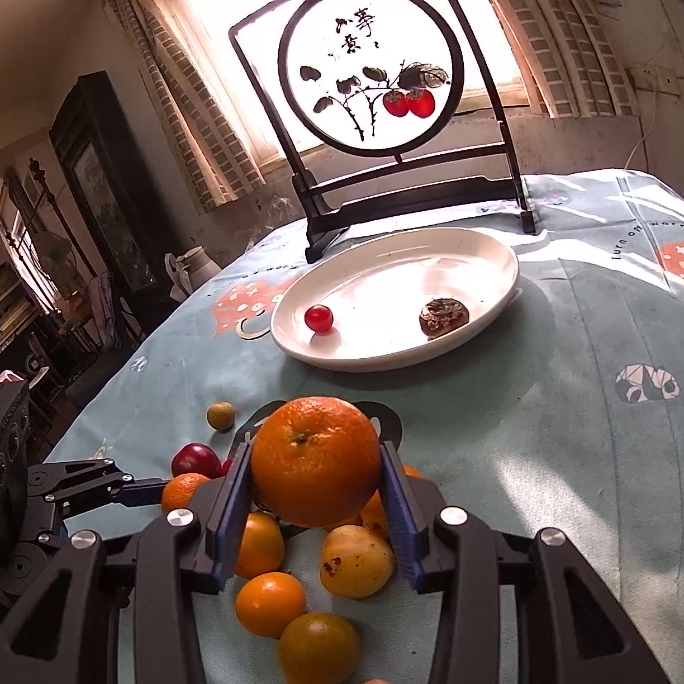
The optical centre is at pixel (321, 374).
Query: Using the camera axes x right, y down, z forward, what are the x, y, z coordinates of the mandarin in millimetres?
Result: (-1, 28, 98)
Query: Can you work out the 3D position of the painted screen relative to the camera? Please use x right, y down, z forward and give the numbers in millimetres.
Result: (80, -402, 368)
